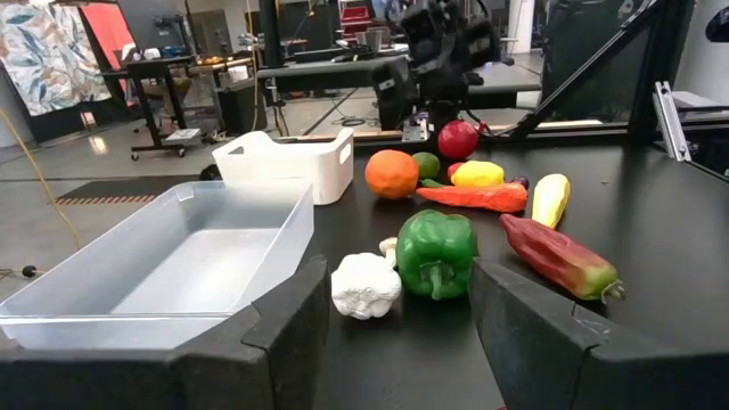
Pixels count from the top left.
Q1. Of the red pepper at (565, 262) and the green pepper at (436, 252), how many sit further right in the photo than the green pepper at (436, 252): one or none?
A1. One

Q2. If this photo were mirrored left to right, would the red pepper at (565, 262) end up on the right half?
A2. No

